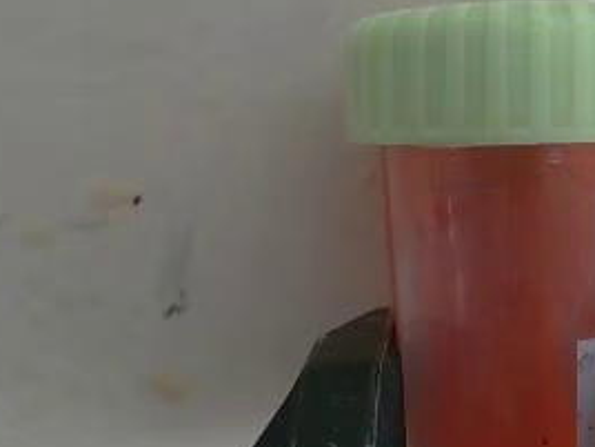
Tell me which of the pinkish-red tube at (509, 385) and pixel (114, 363) is more distant from the lens.
Answer: Pixel (114, 363) is farther.
Between pixel (478, 354) and pixel (49, 285), which is further from where the shot was taken?
Answer: Probably pixel (49, 285).
What's the distance to pixel (27, 439) from the camera position?
Answer: Somewhere near 11.0 centimetres.
Estimate the distance between the camera and pixel (407, 141).
Answer: The depth is 7.7 centimetres.
Please determine how far apart the pinkish-red tube at (509, 385) and pixel (469, 167) are.
Answer: That's roughly 2.1 centimetres.
Tell me the distance between the camera and pixel (469, 167).
Answer: 7.8 centimetres or so.
